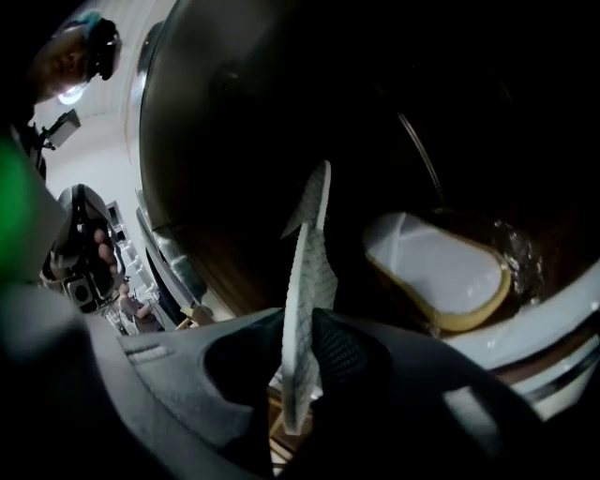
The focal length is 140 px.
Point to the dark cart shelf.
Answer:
[234,170]

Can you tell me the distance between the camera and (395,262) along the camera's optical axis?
146 millimetres

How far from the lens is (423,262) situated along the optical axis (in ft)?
0.381

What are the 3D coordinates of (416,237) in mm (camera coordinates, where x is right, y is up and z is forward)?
(139, 2, 144)

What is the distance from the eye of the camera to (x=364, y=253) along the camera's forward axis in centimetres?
22.3

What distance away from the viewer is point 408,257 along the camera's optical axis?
0.135 m

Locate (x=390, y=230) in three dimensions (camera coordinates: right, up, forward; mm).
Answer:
(126, 14, 182)

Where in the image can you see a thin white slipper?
(307,271)

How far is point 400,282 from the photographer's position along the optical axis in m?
0.124

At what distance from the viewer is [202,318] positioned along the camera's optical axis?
219mm

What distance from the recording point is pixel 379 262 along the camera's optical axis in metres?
0.173

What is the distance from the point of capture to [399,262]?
0.141 metres
